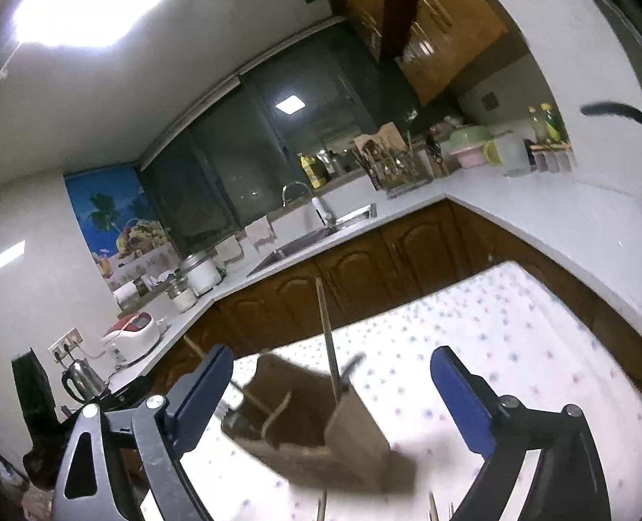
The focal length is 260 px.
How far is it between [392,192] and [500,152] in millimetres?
811

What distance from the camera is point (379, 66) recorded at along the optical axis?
1.50m

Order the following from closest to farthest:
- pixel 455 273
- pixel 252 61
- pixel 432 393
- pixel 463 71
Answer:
pixel 432 393 < pixel 463 71 < pixel 455 273 < pixel 252 61

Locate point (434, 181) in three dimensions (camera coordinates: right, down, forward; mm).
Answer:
(669, -478, 1410)

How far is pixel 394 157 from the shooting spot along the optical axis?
1.39 metres

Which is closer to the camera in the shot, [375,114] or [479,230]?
[479,230]

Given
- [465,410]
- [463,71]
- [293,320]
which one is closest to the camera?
[465,410]

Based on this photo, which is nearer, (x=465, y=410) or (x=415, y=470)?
(x=465, y=410)

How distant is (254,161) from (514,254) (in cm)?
188.8

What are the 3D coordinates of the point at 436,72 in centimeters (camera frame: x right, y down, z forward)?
(55.8, -94.8, 96.2)

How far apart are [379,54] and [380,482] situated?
1.93m

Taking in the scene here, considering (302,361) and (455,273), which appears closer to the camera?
(302,361)

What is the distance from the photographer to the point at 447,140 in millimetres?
1403

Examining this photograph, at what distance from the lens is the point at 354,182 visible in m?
1.67

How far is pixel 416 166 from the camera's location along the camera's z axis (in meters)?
1.42

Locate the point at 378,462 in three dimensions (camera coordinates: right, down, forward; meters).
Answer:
(0.059, 0.212, 0.211)

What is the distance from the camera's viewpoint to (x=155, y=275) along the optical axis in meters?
1.90

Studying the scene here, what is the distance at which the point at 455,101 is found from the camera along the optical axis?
1445 millimetres

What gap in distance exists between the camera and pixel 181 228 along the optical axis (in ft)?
7.29

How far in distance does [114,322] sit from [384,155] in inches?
78.08

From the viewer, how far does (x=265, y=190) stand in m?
1.98

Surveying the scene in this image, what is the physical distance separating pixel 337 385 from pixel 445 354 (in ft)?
0.48

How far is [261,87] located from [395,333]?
206.7 centimetres
